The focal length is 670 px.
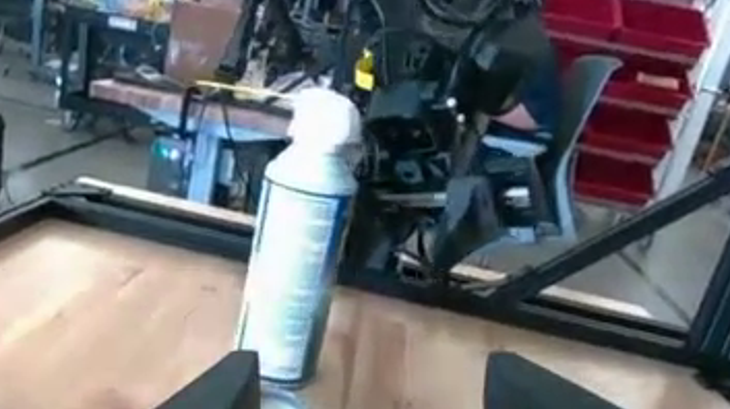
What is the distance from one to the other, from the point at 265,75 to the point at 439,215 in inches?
79.13

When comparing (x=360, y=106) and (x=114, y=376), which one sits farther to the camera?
(x=360, y=106)

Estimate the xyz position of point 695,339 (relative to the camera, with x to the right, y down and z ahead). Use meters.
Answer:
(0.349, 0.145, 0.731)

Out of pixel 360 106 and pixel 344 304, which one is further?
pixel 344 304

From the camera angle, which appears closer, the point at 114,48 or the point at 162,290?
the point at 162,290

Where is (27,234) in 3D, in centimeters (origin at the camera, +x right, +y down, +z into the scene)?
(-34.3, 3.0, 65.1)

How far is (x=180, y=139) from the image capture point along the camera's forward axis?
92.62 inches

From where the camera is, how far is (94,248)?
0.655 m

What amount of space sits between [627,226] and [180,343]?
45.7cm

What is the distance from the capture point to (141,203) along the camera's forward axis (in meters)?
0.766

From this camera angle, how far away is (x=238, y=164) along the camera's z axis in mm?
2340

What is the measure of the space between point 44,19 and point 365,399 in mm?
4735

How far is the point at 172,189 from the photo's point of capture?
242.2 centimetres

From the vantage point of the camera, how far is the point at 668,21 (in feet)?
11.957

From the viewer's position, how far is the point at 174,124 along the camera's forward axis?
7.120ft

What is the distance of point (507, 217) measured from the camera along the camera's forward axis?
0.507 metres

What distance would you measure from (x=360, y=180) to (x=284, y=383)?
0.173 metres

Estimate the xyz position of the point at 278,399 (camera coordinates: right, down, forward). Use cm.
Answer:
(-5.6, 12.5, 41.6)

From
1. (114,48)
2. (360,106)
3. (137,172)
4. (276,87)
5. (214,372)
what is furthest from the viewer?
(114,48)

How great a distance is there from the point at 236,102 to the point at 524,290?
166.2 cm

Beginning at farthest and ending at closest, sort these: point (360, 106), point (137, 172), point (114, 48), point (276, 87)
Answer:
point (114, 48) > point (137, 172) > point (276, 87) > point (360, 106)

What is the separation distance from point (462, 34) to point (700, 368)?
0.465 m

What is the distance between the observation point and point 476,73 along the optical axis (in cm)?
52.0
